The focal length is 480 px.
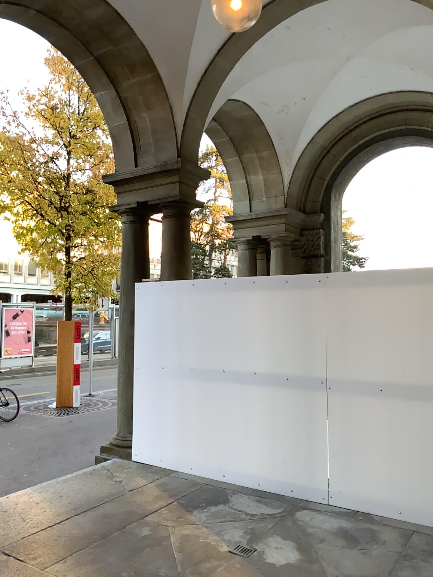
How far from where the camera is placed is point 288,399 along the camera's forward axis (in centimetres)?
461

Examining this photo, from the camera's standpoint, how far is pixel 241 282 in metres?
4.97

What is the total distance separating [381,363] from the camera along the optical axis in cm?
416

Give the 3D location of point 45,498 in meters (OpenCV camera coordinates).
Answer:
(-1.57, 2.00, 4.42)

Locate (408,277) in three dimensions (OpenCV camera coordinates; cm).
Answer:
(165, -4, 410)

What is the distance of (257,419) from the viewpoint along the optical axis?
15.6 ft

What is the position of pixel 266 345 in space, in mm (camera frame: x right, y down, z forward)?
(505, 627, 4789)

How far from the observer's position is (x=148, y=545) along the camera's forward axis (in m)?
3.47

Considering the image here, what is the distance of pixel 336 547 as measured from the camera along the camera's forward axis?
3453 mm

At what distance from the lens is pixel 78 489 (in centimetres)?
463

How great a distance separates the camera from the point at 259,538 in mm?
3582

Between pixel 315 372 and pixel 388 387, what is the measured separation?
0.66 meters

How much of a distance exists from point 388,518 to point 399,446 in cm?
59

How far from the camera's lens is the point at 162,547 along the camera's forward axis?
344cm

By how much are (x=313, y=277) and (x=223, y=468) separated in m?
2.16
